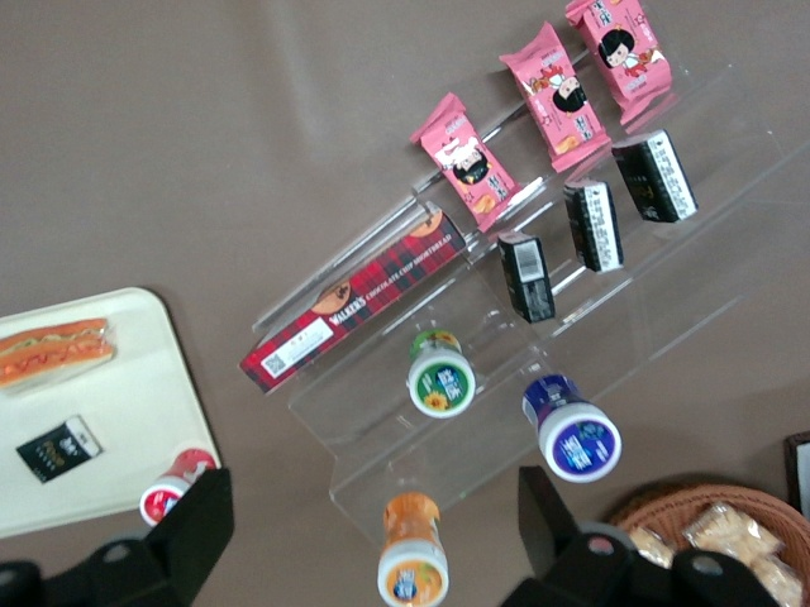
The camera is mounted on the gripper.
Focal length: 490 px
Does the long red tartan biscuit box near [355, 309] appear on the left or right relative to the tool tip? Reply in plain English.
The long red tartan biscuit box near [355, 309]? left.
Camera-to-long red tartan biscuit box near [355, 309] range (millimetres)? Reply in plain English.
About 442 mm.
